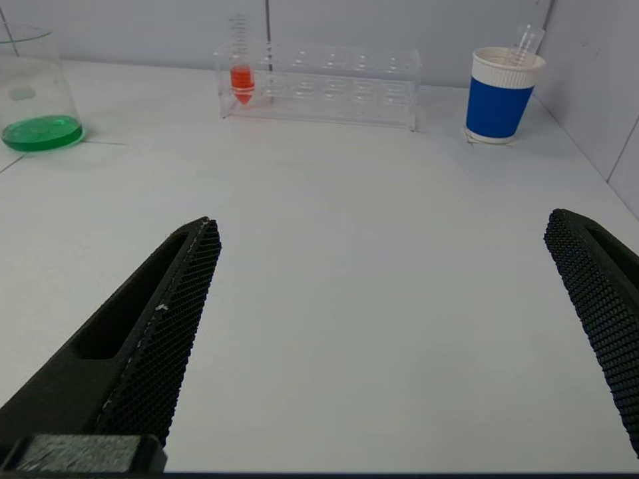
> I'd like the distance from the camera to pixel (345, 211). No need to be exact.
15 inches
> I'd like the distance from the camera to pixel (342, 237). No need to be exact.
14 inches
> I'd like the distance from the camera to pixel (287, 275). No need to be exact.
12 inches
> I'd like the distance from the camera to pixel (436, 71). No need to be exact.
26 inches
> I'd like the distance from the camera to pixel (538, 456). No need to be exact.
8 inches
